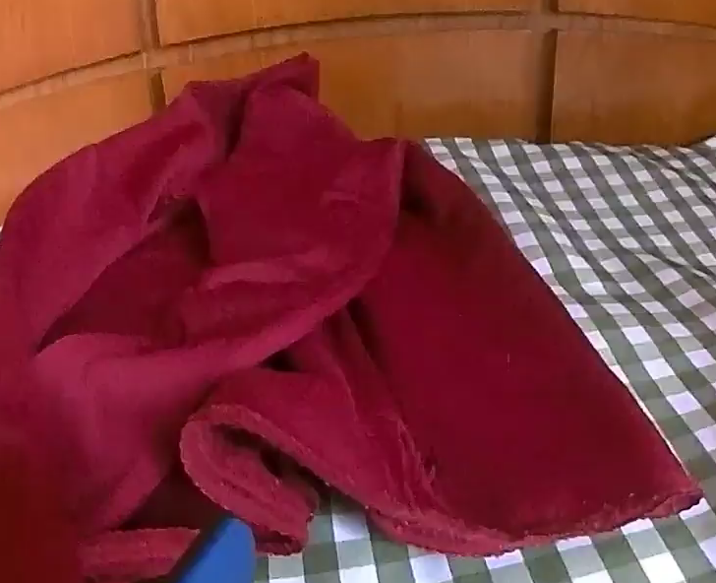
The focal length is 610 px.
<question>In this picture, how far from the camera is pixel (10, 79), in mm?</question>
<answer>Roughly 551 millimeters from the viewpoint.</answer>
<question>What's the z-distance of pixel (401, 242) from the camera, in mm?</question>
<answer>Roughly 414 millimeters from the viewpoint.</answer>
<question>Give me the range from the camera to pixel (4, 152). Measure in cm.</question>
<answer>Depth: 59.2 centimeters.</answer>
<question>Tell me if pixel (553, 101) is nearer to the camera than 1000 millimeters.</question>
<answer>yes</answer>
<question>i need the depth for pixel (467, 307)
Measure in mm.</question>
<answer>Maybe 348 millimeters.</answer>
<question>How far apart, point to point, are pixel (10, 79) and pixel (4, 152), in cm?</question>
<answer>About 8.3 centimeters, straight-line.</answer>
